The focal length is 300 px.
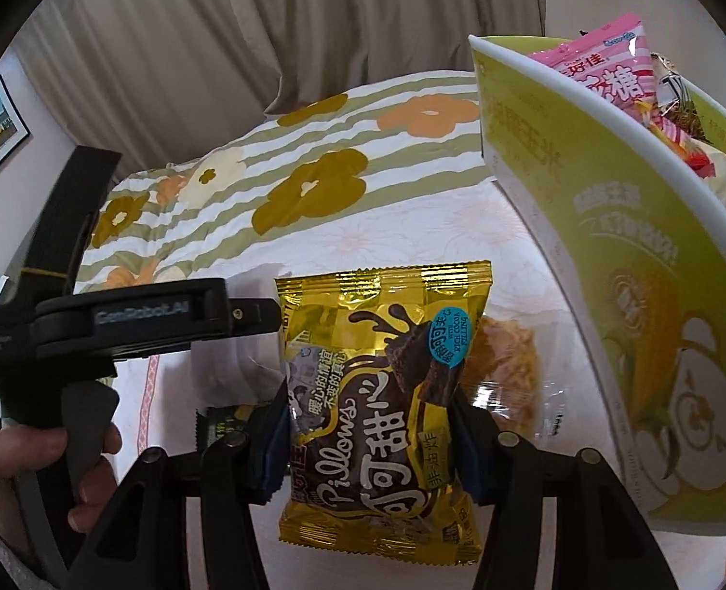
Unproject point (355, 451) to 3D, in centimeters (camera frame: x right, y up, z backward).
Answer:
(-0.2, -4.8, -8.2)

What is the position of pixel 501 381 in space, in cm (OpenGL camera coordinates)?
(6.4, -4.0, -12.3)

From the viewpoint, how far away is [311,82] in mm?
973

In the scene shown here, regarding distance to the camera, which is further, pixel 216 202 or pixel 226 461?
pixel 216 202

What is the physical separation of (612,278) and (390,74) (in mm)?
1276

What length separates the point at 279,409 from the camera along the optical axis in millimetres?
89

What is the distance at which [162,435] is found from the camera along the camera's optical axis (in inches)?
7.41

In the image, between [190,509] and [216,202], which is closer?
[190,509]

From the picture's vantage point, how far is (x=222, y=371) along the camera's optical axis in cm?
17.2

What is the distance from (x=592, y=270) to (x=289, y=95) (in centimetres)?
129.3

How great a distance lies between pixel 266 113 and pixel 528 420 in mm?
1344

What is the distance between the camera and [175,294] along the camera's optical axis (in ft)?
0.32

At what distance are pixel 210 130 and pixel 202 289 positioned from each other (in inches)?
55.75

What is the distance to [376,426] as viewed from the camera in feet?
0.28

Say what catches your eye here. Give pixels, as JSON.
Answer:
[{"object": "yellow-green box", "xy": [624, 325]}]

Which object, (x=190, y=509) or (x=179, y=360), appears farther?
(x=179, y=360)

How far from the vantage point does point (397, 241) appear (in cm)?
22.1

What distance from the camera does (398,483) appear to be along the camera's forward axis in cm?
7.8
